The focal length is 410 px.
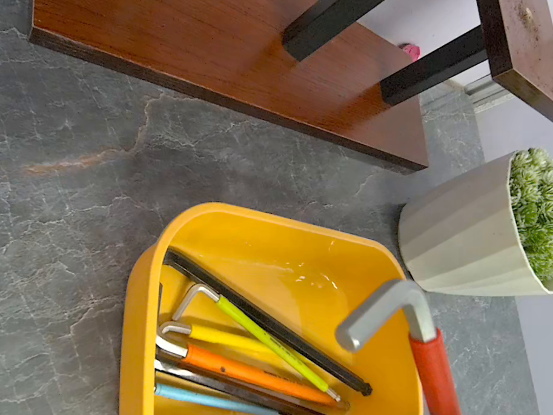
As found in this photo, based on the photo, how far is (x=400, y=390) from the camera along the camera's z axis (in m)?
0.329

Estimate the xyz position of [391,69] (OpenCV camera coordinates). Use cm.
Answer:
(13.5, -15.5, 53.9)

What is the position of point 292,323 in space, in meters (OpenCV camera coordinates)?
(0.012, 0.092, 0.342)

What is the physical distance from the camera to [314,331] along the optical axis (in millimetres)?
356

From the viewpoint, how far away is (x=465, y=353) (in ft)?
1.774

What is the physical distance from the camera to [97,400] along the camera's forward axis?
0.225 metres

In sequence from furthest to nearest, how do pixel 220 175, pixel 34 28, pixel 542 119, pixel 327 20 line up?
1. pixel 542 119
2. pixel 327 20
3. pixel 220 175
4. pixel 34 28

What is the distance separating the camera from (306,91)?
41.2 cm

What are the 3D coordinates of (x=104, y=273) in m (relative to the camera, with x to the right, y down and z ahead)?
(-0.111, 0.040, 0.247)

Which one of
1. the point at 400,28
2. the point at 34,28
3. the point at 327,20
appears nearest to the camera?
the point at 34,28

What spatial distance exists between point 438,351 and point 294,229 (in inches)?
4.85

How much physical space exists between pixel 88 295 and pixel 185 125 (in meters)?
0.147

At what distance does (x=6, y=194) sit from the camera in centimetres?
21.9

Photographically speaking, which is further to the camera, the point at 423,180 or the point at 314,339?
the point at 423,180

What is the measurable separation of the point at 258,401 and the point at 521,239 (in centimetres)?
27.8

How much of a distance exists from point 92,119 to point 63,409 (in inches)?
6.85

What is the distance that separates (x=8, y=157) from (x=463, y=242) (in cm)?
39.8

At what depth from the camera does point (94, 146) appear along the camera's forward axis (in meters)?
0.264

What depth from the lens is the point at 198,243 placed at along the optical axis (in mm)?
283

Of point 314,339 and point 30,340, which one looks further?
point 314,339

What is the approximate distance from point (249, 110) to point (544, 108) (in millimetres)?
273

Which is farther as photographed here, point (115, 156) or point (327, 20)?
point (327, 20)

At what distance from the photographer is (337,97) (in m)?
0.446
